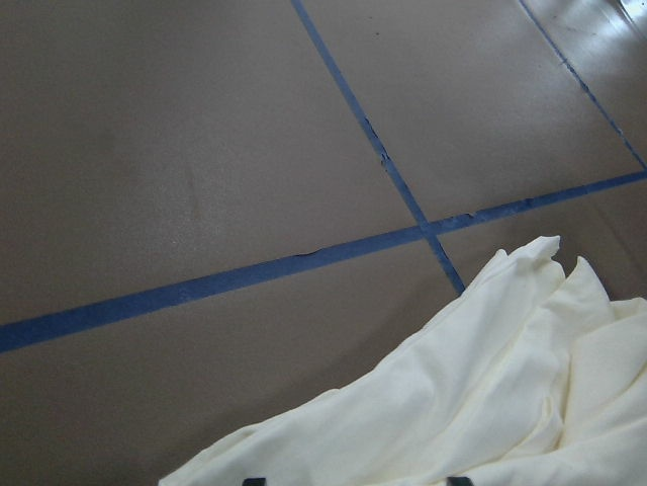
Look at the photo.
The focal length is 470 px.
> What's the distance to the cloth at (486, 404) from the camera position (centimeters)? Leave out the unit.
23.1
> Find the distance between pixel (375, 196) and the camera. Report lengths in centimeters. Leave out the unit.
30.3
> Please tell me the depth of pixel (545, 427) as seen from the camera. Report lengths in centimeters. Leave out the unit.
24.0
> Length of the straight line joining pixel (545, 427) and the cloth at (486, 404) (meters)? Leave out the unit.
0.038
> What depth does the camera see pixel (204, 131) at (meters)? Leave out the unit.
0.263
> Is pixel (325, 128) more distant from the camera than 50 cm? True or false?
False
